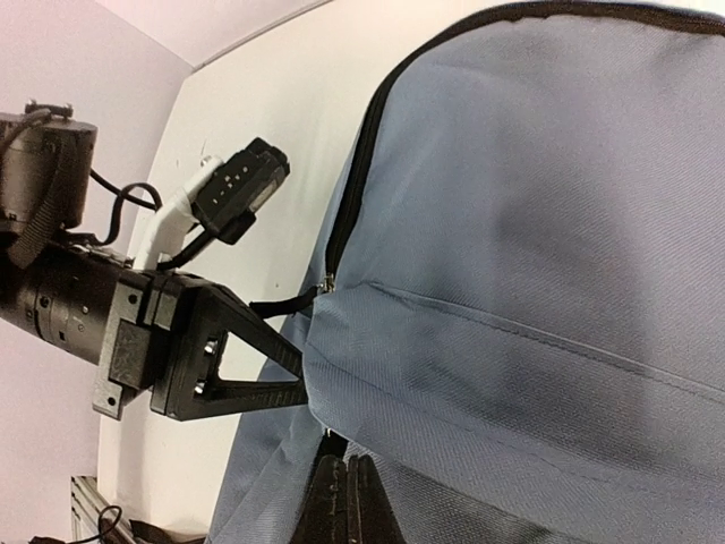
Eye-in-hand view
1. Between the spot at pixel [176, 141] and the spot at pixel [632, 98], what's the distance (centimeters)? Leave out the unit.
58.5
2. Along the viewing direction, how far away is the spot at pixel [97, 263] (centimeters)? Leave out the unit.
16.9
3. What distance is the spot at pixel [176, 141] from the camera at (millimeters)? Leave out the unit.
539
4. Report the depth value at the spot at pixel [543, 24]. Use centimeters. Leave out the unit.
15.7
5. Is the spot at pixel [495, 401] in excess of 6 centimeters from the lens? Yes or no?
yes
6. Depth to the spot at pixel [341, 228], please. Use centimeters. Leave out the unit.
20.6
